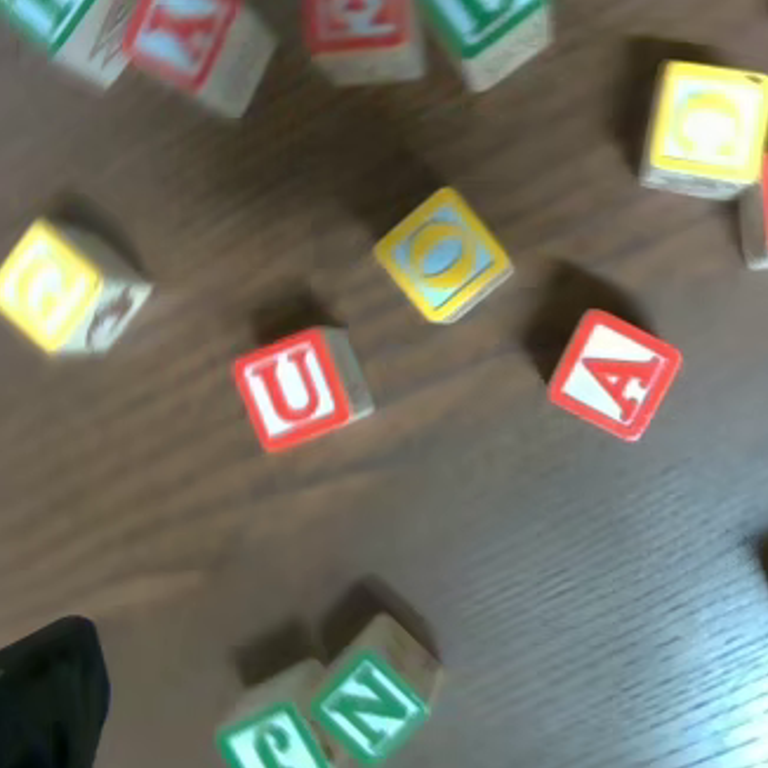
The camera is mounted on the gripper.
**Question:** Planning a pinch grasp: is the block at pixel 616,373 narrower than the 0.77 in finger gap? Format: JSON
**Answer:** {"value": false}

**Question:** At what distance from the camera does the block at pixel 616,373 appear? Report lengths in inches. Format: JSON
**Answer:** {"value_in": 8.7}

